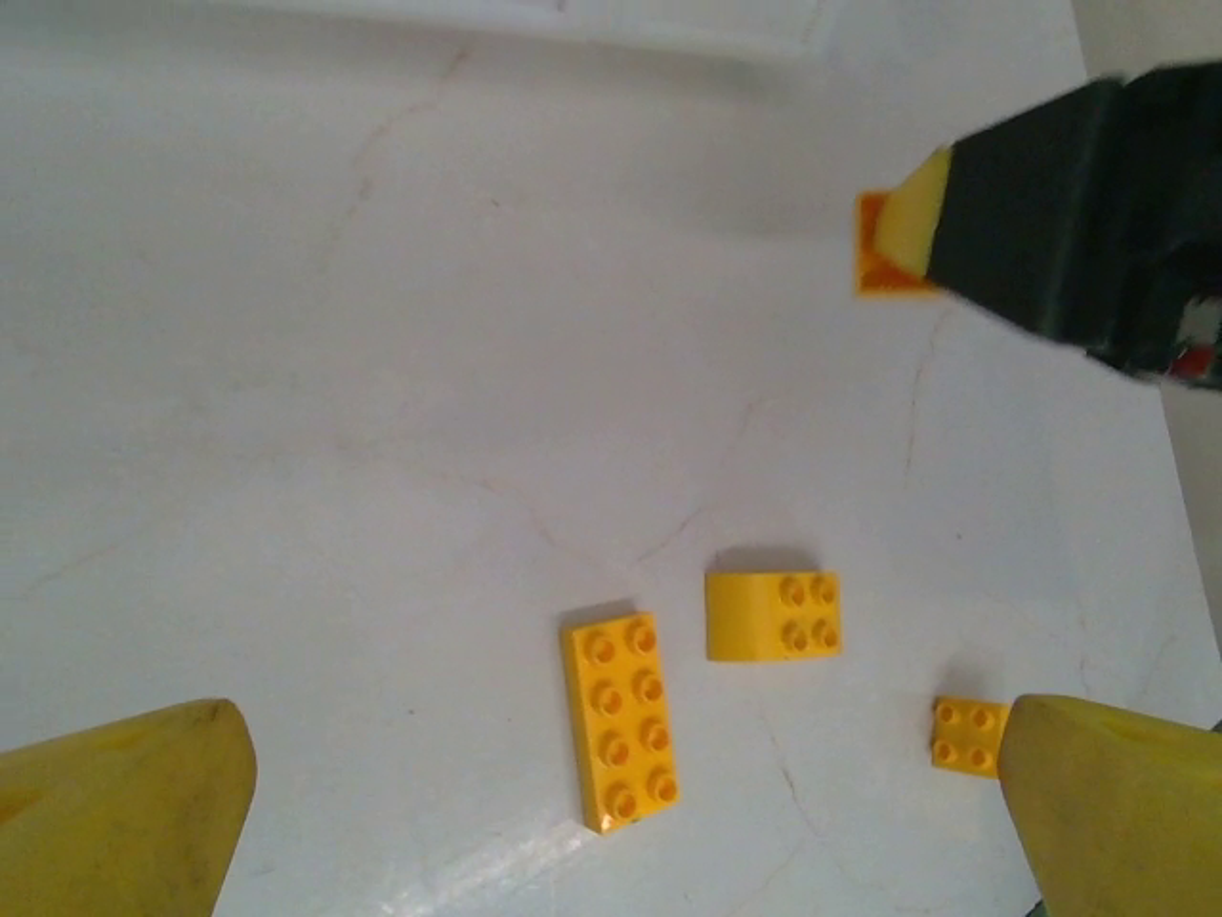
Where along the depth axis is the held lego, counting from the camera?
approximately 23.5 cm
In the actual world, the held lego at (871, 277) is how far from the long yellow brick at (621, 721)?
approximately 16.1 cm
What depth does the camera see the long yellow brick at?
approximately 23.9 cm
